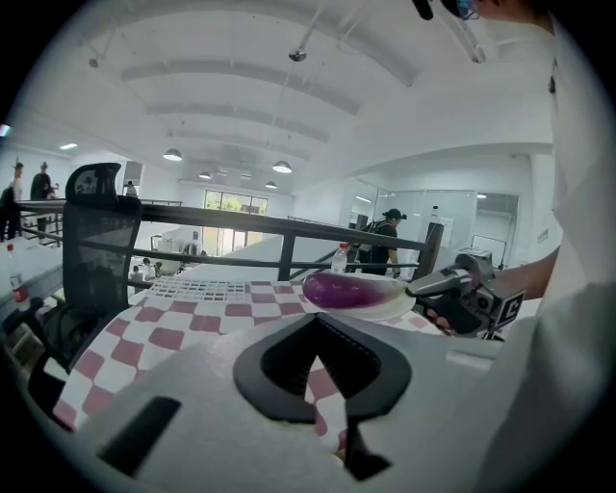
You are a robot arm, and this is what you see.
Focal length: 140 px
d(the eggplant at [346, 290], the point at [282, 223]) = 0.61m
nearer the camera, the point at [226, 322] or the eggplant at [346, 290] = the eggplant at [346, 290]
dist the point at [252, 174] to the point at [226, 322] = 6.42m
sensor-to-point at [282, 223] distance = 0.72m
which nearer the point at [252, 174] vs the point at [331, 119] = the point at [331, 119]
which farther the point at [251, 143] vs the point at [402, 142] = the point at [251, 143]
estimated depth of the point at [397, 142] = 1.91m
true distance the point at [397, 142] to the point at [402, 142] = 0.12m
